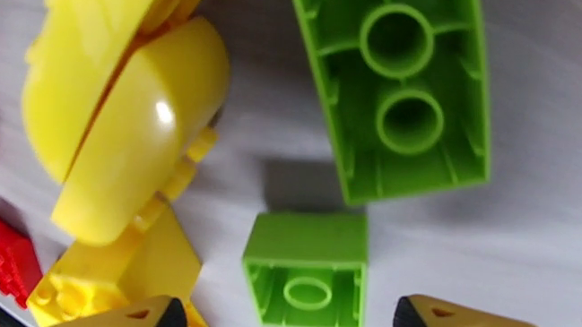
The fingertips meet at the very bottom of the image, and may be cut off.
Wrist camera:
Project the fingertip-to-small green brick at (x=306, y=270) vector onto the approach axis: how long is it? about 10 millimetres
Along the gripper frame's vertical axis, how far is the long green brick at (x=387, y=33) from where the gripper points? up 68 millimetres
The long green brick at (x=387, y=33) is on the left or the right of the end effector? right
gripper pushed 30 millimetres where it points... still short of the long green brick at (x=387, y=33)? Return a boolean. false
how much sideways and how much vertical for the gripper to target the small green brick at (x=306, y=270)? right 0 millimetres / up 9 millimetres
